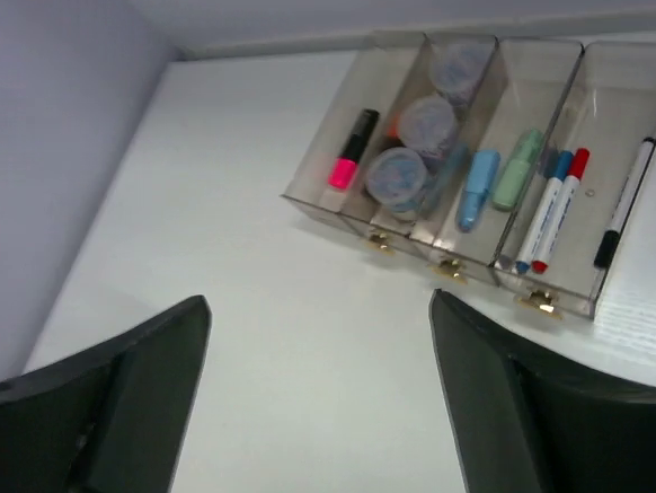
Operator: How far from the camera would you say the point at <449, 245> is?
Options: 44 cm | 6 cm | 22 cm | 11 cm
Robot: 44 cm
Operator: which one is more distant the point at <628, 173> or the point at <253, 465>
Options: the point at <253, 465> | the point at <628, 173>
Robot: the point at <253, 465>
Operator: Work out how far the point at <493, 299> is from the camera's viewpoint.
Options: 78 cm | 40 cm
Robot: 40 cm
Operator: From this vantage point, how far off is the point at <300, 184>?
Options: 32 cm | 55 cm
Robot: 55 cm
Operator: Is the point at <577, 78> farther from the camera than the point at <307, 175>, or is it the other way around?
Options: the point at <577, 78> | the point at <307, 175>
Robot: the point at <307, 175>
